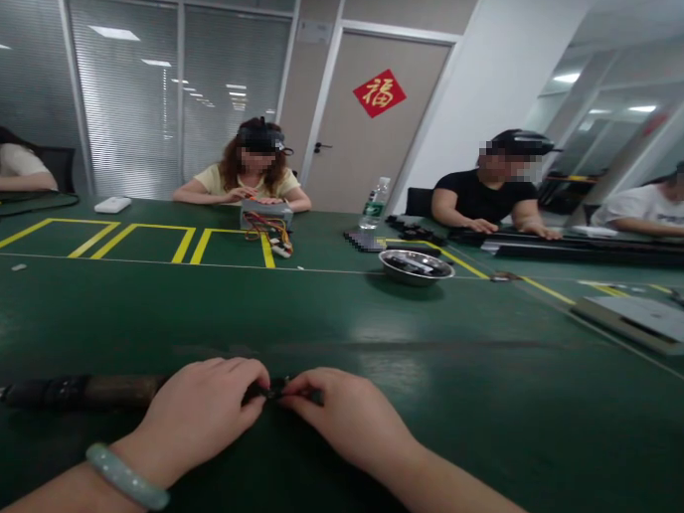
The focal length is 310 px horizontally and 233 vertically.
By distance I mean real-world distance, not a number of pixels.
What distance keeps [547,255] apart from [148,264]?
1166 millimetres

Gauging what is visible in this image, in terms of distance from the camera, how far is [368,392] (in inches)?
12.64

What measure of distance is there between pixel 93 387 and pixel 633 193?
2.542m

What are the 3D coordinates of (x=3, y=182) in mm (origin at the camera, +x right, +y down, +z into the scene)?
(-1192, -350, 803)

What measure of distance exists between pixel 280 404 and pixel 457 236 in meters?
1.002

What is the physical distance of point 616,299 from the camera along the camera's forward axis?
2.625 ft

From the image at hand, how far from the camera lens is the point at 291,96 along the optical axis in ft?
7.830

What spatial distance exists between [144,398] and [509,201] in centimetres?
171.6

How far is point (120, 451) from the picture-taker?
205mm

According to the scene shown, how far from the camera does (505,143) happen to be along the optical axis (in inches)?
54.84

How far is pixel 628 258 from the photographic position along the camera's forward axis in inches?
49.54

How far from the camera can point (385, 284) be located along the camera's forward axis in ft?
2.381

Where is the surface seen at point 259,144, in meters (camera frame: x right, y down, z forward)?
(-0.291, -0.531, 1.031)

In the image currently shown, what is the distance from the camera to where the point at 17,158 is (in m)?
0.855

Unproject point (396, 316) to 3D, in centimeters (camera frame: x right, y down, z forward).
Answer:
(8.9, 14.3, 62.0)

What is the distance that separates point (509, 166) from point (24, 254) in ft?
5.482

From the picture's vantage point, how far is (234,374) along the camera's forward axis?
295mm
